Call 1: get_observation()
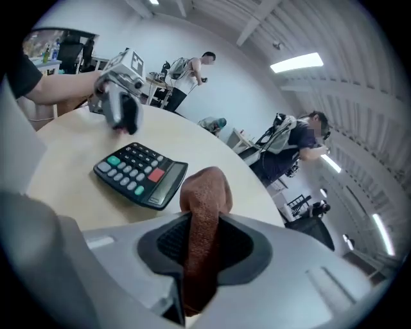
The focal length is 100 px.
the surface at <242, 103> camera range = 264 cm
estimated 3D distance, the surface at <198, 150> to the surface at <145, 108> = 32 cm
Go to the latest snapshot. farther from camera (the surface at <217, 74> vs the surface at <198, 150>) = The surface at <217, 74>
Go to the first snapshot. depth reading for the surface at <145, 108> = 37 cm
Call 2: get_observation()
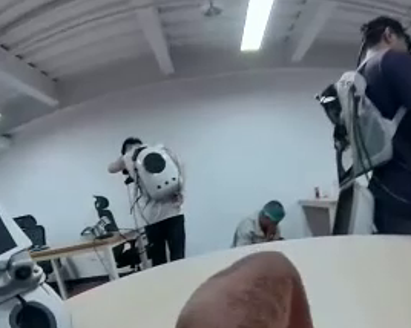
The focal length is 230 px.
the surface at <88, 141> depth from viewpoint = 346 cm
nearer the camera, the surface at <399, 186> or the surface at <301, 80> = The surface at <399, 186>
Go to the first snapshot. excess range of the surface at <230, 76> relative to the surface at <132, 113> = 201 cm
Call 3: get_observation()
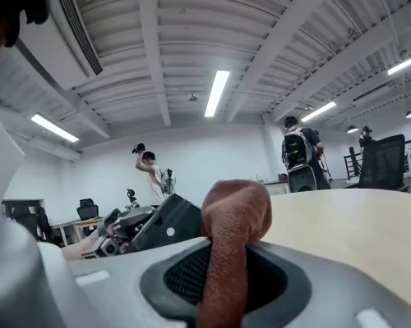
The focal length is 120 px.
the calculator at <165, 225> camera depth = 19 cm
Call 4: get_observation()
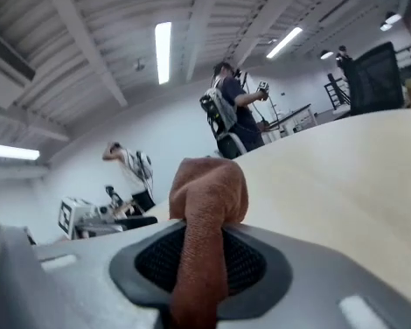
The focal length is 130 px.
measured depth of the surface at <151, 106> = 311 cm
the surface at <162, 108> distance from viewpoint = 319 cm
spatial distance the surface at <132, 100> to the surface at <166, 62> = 172 cm
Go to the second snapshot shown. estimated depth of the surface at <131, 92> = 353 cm
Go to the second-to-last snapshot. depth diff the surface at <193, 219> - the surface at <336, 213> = -3 cm
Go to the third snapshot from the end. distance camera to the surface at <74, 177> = 340 cm
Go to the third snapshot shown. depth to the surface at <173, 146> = 353 cm
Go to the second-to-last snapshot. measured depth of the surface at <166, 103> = 273 cm
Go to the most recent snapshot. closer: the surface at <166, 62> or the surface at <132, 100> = The surface at <166, 62>
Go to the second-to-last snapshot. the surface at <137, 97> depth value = 253 cm
